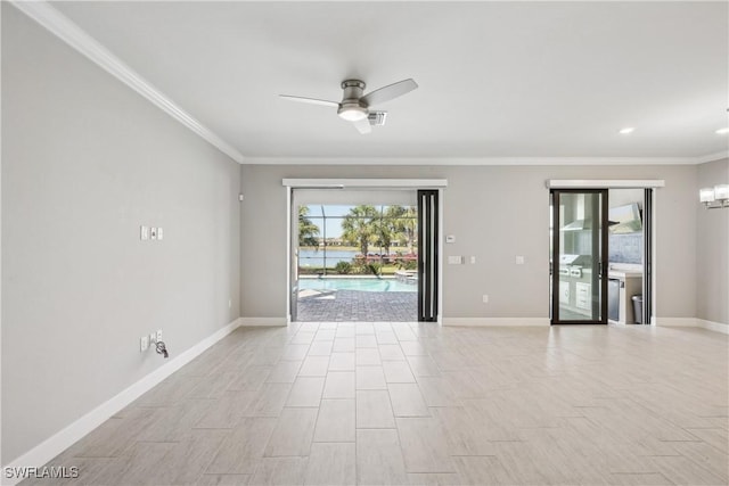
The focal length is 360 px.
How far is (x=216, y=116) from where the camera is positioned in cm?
380

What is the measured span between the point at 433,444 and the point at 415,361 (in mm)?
1641

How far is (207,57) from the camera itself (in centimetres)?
258

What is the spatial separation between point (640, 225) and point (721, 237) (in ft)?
4.43

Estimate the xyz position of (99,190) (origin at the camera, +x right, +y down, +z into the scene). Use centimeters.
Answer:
(-186, -37, 254)

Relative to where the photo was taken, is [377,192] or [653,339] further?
[377,192]

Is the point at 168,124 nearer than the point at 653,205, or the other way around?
the point at 168,124

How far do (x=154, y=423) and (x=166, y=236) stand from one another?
5.46 feet

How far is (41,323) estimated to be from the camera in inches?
81.7

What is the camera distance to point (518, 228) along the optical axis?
18.6 ft

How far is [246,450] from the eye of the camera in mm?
2244

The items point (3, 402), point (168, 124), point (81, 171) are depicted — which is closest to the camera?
point (3, 402)

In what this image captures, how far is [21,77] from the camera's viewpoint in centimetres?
195

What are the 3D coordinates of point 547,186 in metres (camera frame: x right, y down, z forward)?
(2.86, -0.89, 5.65)

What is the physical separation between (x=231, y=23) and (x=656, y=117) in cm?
420

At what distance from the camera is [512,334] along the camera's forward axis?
16.9ft

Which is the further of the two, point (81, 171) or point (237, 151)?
point (237, 151)

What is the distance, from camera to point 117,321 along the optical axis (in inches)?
108

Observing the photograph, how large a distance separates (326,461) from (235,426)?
0.78m

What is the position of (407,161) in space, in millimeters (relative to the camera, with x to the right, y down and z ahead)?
(668, -1283, 5648)

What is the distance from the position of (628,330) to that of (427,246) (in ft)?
10.4

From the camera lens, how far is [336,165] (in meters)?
5.68

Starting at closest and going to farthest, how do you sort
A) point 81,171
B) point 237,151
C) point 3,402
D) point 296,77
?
point 3,402 < point 81,171 < point 296,77 < point 237,151
